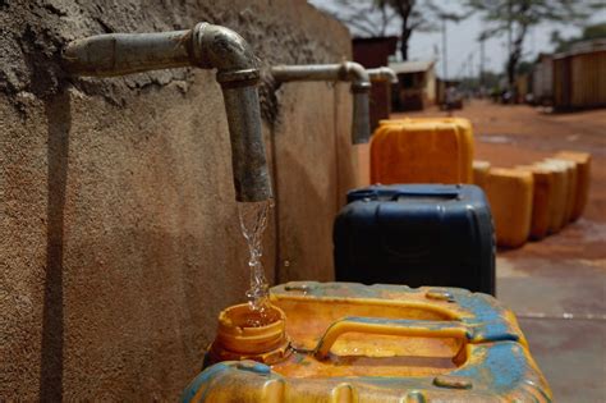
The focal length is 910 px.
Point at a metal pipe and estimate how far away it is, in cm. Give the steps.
Pixel: (201, 56)
Edge pixels: (93, 36), (262, 138)
Size in the image = sqrt((262 - 93)^2 + (138 - 36)^2) = 197 px
Actual size ≈ 16.0 cm
Distance = focal length * actual size / size in the image = 910 * 16.0 / 197 = 73.9 cm
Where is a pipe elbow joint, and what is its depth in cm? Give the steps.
Pixel: (224, 55)
Edge pixels: (192, 30), (257, 82)
Size in the image = sqrt((257 - 192)^2 + (82 - 30)^2) = 83 px
Actual size ≈ 6.7 cm
Distance = focal length * actual size / size in the image = 910 * 6.7 / 83 = 73.5 cm
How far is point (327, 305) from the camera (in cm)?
86.5
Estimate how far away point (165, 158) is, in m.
0.872
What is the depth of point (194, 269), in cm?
93.0
